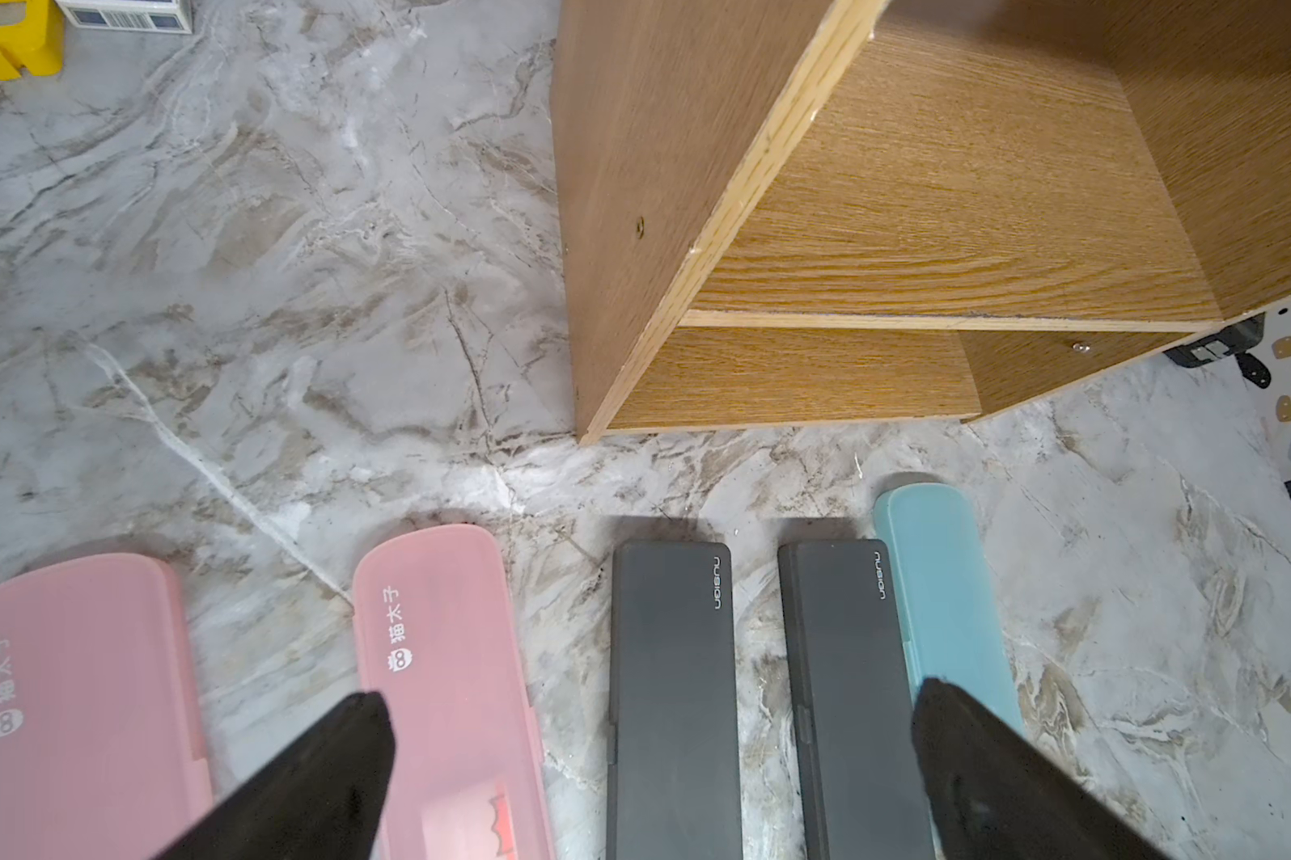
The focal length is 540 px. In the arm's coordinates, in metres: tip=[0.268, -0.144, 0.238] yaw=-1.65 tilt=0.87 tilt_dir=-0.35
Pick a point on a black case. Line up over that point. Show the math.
Black case: pixel (675, 814)
Spot straight below the gripper: (528, 655)
Gap right in the picture: about 0.076 m
Gap up in the picture: about -0.069 m
Picture right, in the arm's axes = (cos(yaw), sin(yaw)) = (cos(-1.65), sin(-1.65)) = (-0.079, -0.997)
Picture up, in the arm's axes = (-sin(yaw), cos(yaw)) = (0.997, -0.079)
Move = gap right * picture right + gap up * picture up = 0.076 * (-0.079, -0.997) + (-0.069) * (0.997, -0.079) = (-0.075, -0.070) m
New position = tip + move = (0.268, -0.144) + (-0.075, -0.070) = (0.193, -0.214) m
Distance to move = sqrt((-0.075)^2 + (-0.070)^2) = 0.103 m
Lined up before the move (within 0.02 m)? 0.103 >= 0.02, so no
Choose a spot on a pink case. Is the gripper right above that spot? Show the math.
Pink case: pixel (82, 769)
Spot straight below the gripper: (528, 655)
Gap right in the picture: about -0.185 m
Gap up in the picture: about -0.039 m
Picture right, in the arm's axes = (cos(yaw), sin(yaw)) = (cos(-1.65), sin(-1.65)) = (-0.079, -0.997)
Picture up, in the arm's axes = (-sin(yaw), cos(yaw)) = (0.997, -0.079)
Move = gap right * picture right + gap up * picture up = -0.185 * (-0.079, -0.997) + (-0.039) * (0.997, -0.079) = (-0.024, 0.188) m
New position = tip + move = (0.268, -0.144) + (-0.024, 0.188) = (0.244, 0.044) m
Distance to move = sqrt((-0.024)^2 + 0.188^2) = 0.190 m
Lined up (within 0.02 m)? 0.190 >= 0.02, so no
